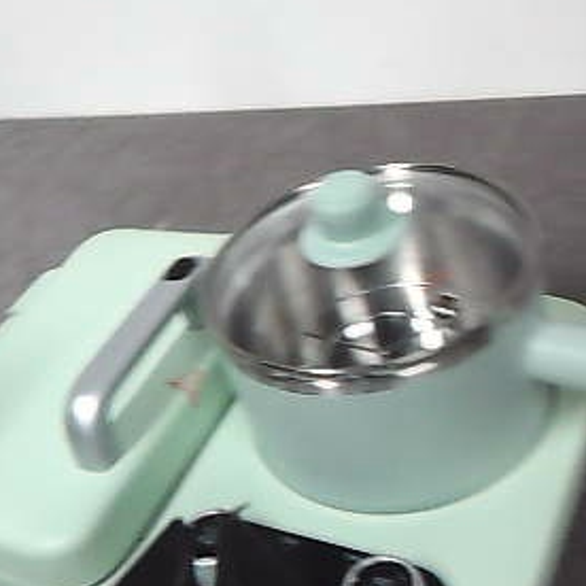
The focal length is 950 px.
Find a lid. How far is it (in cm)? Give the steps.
Position in the image: (374, 274)
Endpoints: (218, 337), (524, 212)
Span in pixels = sqrt((524 - 218)^2 + (337 - 212)^2) = 331 px
Real span: about 15.4 cm
Distance from the camera = focal length * real span / span in pixels = 950 * 15.4 / 331 = 44.2 cm
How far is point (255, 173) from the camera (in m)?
0.847
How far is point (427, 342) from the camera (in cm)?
40.2
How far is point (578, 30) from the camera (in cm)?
75.5
